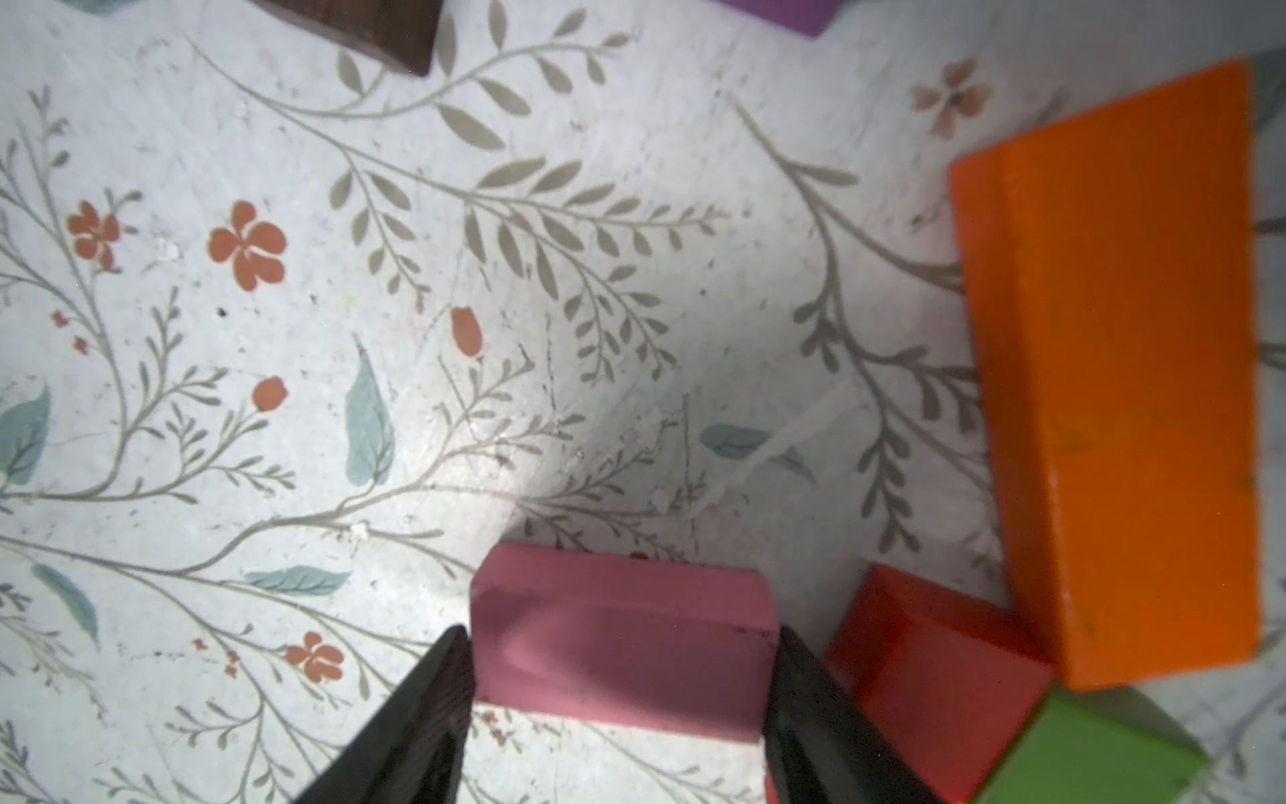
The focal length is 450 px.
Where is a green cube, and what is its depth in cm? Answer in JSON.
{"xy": [1078, 758], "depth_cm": 8.3}
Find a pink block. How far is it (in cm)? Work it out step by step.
Pixel: (605, 638)
Opposite edges: (472, 619), (774, 660)
Span in the image = sqrt((774 - 472)^2 + (660 - 619)^2) = 305 px
Actual span ≈ 5.9 cm
Distance = focal length * actual span / span in the image = 450 * 5.9 / 305 = 8.7 cm
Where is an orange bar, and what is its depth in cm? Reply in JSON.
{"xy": [1105, 208], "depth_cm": 6.3}
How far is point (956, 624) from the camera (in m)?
0.080
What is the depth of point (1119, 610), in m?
0.076
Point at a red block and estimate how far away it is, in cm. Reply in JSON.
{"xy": [940, 665], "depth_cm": 8.0}
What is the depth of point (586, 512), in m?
0.099
